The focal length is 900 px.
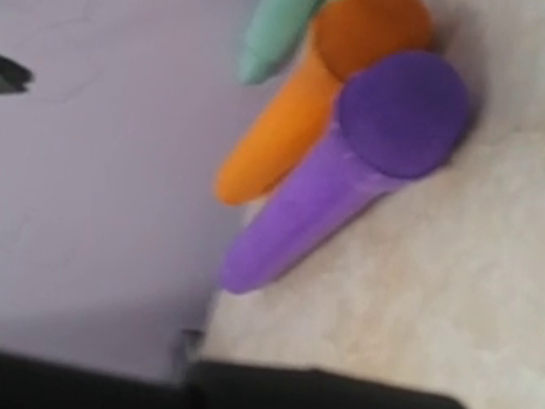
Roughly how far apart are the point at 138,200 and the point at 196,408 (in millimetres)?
532

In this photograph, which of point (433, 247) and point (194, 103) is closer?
point (433, 247)

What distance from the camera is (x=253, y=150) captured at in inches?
19.54

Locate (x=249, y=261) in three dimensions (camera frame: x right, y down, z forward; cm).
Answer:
(-1.2, 3.0, 47.4)

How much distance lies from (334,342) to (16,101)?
28.2cm

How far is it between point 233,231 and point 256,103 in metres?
0.096

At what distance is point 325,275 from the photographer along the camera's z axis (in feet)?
1.462

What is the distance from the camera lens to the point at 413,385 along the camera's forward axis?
0.343 metres

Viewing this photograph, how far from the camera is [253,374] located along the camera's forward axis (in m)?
0.095

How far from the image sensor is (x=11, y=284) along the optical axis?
2.040 feet

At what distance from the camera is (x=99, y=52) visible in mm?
572

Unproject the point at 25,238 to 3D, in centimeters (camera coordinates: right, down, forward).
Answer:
(-17.1, 2.5, 61.1)

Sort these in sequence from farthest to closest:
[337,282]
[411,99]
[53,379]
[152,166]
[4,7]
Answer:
[152,166], [4,7], [337,282], [411,99], [53,379]

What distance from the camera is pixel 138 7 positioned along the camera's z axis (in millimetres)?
566

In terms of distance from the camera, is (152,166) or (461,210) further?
(152,166)

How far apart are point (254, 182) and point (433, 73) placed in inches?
8.10

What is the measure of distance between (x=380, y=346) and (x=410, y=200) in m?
0.062

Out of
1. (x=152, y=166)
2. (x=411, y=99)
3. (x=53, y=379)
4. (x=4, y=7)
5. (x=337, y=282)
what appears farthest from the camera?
(x=152, y=166)

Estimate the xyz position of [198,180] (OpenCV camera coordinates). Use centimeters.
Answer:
(-5.1, -1.6, 62.2)

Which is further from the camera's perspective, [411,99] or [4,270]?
[4,270]

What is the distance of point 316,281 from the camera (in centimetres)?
45.5

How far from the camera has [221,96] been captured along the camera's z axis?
0.601 m
